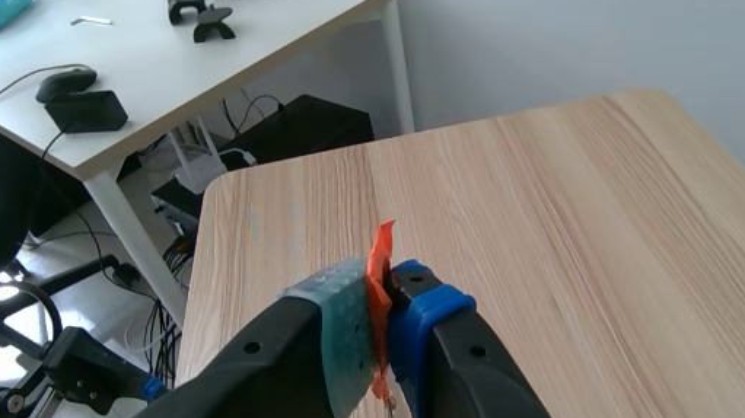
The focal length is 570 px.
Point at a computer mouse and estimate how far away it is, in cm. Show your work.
Location: (79, 79)
Endpoints: (37, 93), (96, 73)
Apparent size = √((96 - 37)² + (93 - 73)²) = 62 px
True size ≈ 9.3 cm
Distance from the camera = focal length · true size / apparent size = 570 · 9.3 / 62 = 85.5 cm
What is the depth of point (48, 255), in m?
1.700
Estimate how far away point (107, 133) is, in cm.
81.4
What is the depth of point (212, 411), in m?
0.073
